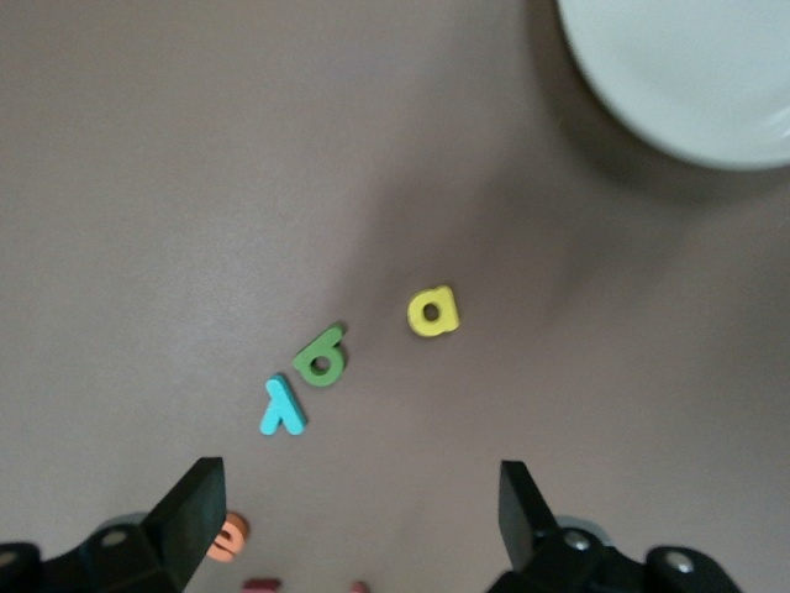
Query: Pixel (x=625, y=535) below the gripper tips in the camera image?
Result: Yes.
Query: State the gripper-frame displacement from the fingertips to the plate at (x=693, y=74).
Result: Right 0.162 metres; up 0.163 metres; forward 0.095 metres.
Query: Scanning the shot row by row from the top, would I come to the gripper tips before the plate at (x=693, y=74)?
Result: No.
